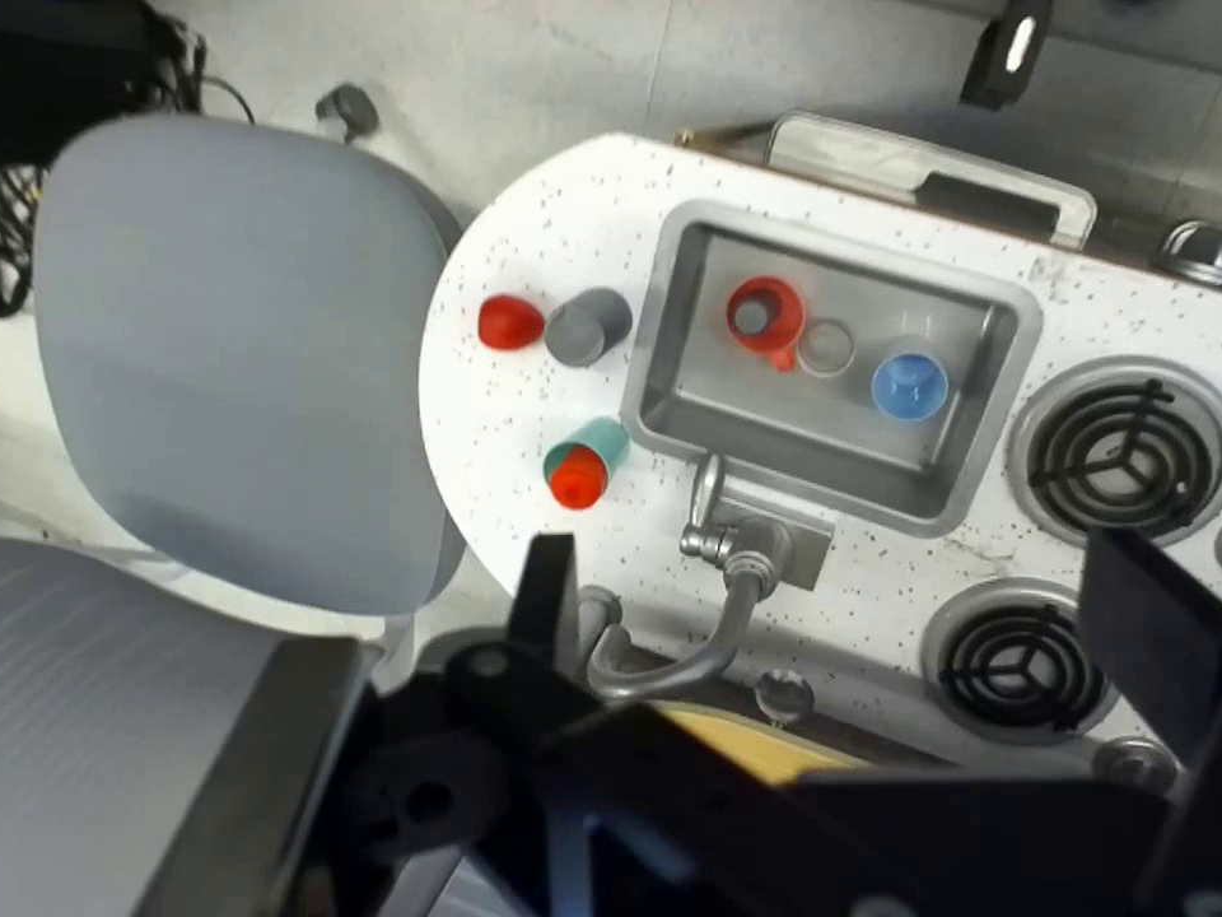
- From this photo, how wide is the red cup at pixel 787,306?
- about 54 millimetres
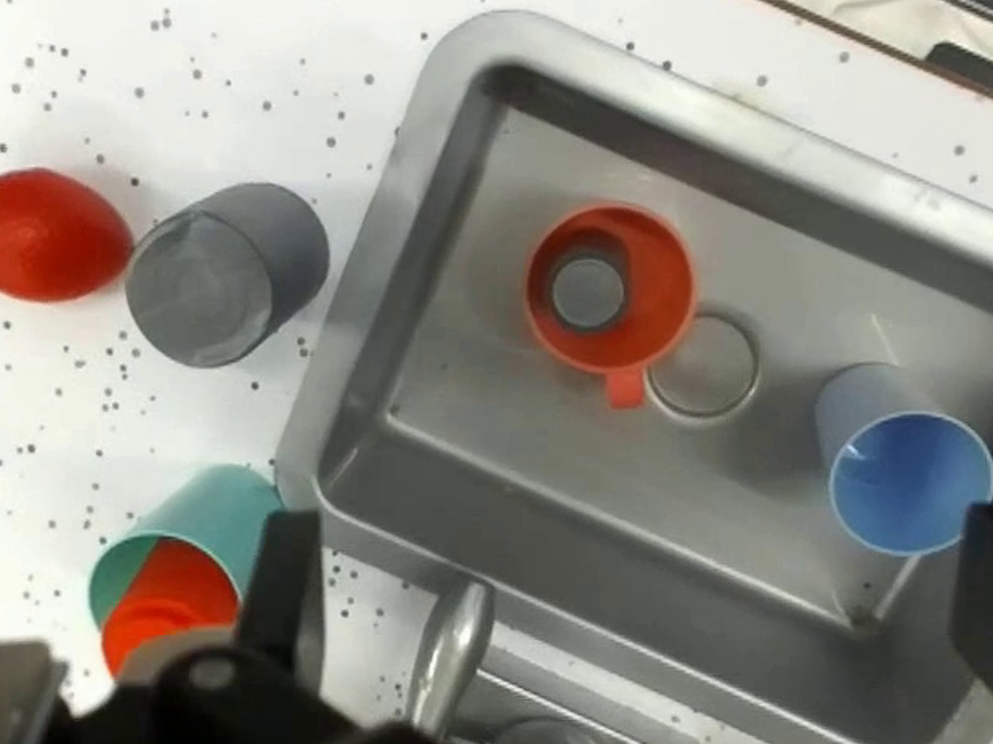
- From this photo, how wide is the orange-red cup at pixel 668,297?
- about 54 millimetres
